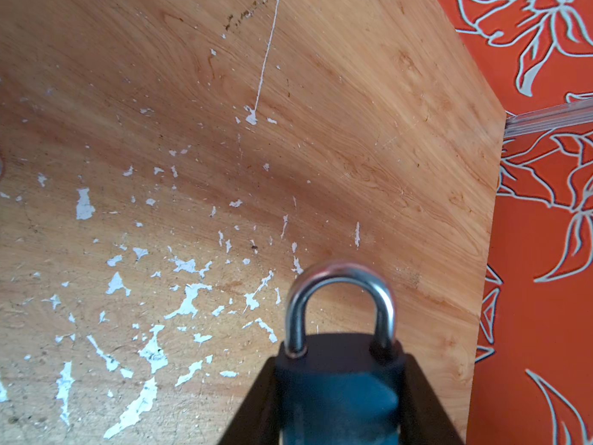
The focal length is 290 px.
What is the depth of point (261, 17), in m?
0.280
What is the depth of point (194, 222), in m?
0.236
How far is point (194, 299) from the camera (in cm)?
23.4
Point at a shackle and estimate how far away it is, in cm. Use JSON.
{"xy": [331, 272], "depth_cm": 7.7}
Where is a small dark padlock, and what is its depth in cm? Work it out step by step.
Position in the image: (340, 373)
Edge pixels: (277, 356), (404, 367)
Size in pixels = √((404 − 277)² + (367 − 356)²) = 127 px
Physical size ≈ 3.7 cm
Distance = focal length × physical size / size in pixels = 290 × 3.7 / 127 = 8.4 cm
